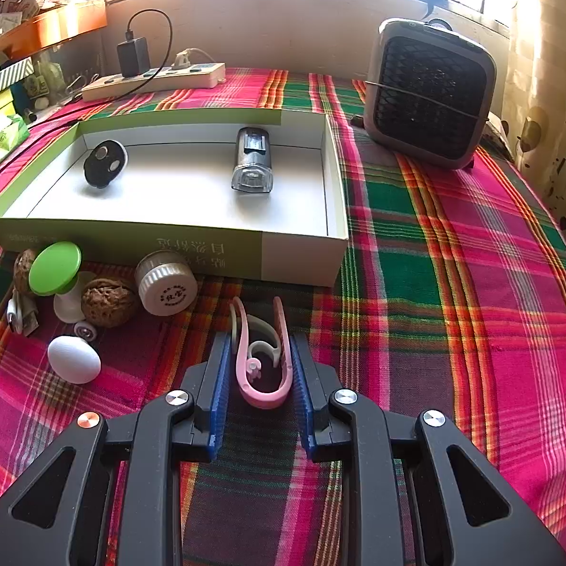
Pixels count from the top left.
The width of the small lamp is 2.3cm.
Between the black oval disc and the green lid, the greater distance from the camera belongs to the black oval disc.
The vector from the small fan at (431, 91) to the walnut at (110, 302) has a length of 27.6cm.
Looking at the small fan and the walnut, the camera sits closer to the walnut.
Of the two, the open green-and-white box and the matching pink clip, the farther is the open green-and-white box.
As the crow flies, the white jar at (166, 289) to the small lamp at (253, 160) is 10.8cm.
